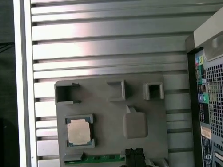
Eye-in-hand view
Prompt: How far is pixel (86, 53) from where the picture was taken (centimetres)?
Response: Roughly 37 cm from the viewpoint.

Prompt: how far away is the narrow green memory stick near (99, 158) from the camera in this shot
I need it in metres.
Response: I'd estimate 0.34 m.

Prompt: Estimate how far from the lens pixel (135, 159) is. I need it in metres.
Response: 0.14 m from the camera.

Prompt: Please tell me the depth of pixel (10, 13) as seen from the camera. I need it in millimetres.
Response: I'd say 1307 mm.

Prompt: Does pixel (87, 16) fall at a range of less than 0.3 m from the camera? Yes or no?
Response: No

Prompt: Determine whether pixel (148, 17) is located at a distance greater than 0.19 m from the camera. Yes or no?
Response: Yes

